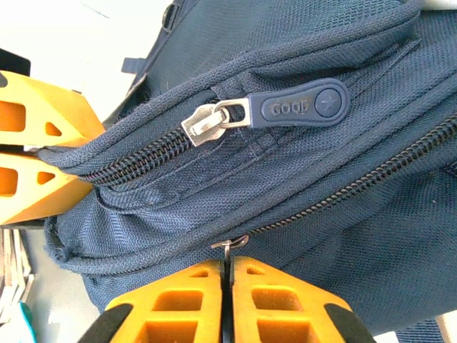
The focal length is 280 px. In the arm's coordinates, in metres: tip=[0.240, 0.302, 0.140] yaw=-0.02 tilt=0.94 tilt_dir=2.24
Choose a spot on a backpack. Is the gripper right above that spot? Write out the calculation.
Backpack: pixel (362, 201)
Spot straight below the gripper: (283, 266)
Gap right in the picture ≈ 0.032 m
Gap up in the picture ≈ 0.026 m
Picture right, in the arm's axes = (cos(yaw), sin(yaw)) = (cos(-0.02), sin(-0.02)) = (1.000, -0.020)
Picture up, in the arm's axes = (-sin(yaw), cos(yaw)) = (0.020, 1.000)
Move = gap right × picture right + gap up × picture up = 0.032 × (1.000, -0.020) + 0.026 × (0.020, 1.000) = (0.033, 0.025) m
Goal = tip + move = (0.240, 0.302) + (0.033, 0.025) = (0.273, 0.327) m
Distance to move = √(0.033² + 0.025²) = 0.041 m
Lined up (within 0.02 m)? 0.041 ≥ 0.02, so no
